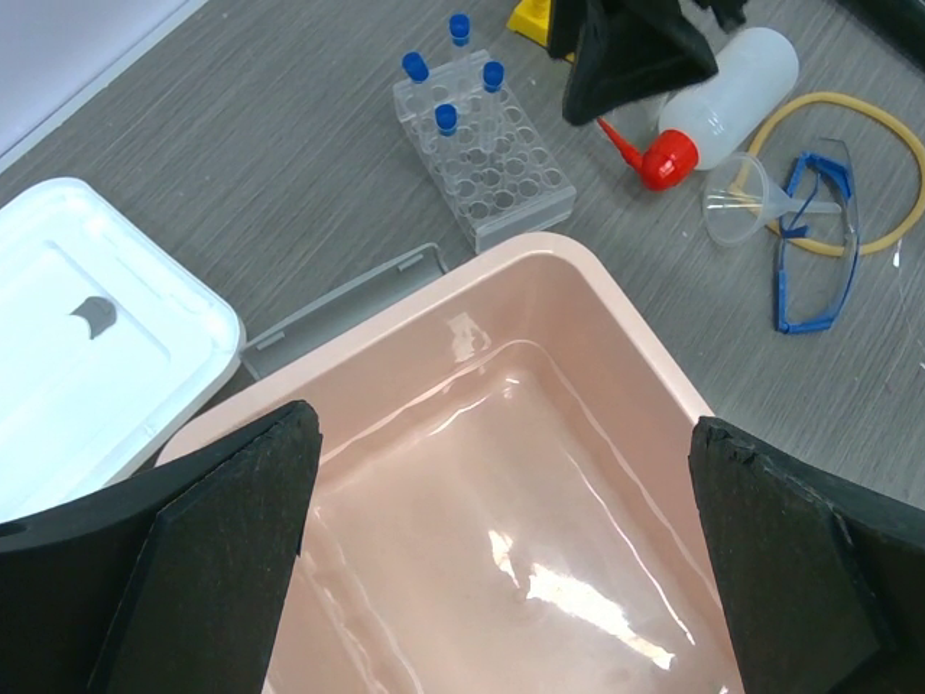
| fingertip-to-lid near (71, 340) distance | 353 mm |
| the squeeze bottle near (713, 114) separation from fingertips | 364 mm |
